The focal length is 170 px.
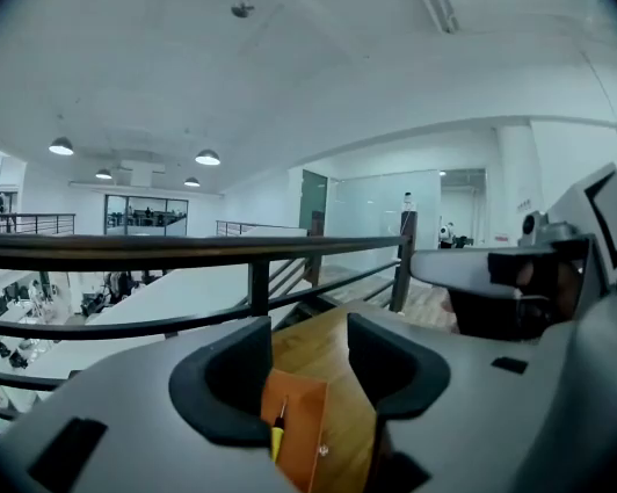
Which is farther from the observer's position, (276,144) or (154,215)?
(154,215)

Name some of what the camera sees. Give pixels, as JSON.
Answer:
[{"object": "box", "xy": [306, 429]}]

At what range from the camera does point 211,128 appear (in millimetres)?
3093

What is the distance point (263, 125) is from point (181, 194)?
3721 mm

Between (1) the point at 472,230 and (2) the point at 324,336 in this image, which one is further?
(1) the point at 472,230

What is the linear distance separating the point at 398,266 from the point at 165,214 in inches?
249.14

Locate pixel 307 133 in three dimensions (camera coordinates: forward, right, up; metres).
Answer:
(2.313, -0.014, 1.682)

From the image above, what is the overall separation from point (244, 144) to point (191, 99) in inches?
67.47

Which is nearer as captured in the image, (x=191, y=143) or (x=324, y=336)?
(x=324, y=336)

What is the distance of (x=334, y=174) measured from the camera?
4.069 m

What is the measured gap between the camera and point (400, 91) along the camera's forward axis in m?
1.309

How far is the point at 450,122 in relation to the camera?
107.4 centimetres

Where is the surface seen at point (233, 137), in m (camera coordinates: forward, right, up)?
(3.573, -1.821, 2.600)

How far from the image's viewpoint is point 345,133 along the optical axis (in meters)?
1.873

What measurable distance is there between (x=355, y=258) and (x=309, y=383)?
3831 mm

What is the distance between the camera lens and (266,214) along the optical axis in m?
3.832

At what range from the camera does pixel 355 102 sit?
67.13 inches

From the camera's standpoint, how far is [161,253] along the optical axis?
0.307m
